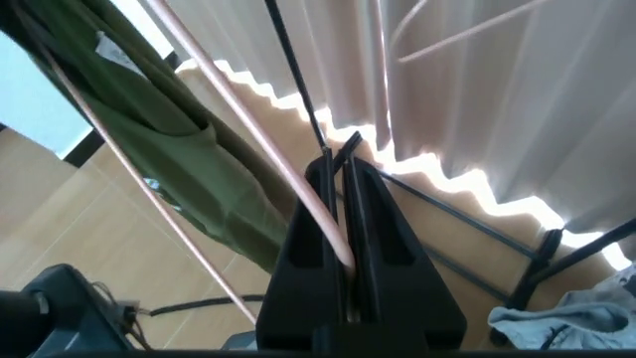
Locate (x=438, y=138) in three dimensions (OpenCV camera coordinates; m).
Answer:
(0.404, -0.136, 1.065)

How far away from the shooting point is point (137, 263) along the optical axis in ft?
4.50

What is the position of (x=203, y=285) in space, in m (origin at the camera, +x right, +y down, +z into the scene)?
(-0.435, 0.407, 1.244)

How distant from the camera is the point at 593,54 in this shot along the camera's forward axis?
0.59 metres

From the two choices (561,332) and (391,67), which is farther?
(391,67)

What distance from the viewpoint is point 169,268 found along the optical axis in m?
1.32

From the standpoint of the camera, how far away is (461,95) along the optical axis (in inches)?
32.97

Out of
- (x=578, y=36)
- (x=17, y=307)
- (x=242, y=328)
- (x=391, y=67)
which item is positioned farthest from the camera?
(x=242, y=328)

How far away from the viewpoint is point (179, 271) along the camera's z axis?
1297mm

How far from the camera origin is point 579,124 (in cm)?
73.1

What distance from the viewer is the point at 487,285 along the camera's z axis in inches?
37.49

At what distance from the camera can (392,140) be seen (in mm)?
1188

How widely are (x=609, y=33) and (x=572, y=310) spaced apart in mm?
467

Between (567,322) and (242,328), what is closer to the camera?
(567,322)

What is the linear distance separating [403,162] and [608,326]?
78.0 cm

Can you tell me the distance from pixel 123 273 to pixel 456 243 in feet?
4.36

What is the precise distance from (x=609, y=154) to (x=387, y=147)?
0.64 metres

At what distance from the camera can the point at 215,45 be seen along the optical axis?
1.24 meters

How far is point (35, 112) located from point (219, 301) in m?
1.22

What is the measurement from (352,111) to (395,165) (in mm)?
255

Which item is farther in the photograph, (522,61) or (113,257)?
(113,257)

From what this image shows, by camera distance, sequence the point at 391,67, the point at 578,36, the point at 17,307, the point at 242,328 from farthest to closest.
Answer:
the point at 242,328, the point at 391,67, the point at 578,36, the point at 17,307

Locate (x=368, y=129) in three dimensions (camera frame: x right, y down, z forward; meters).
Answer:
(0.191, -0.185, 1.193)
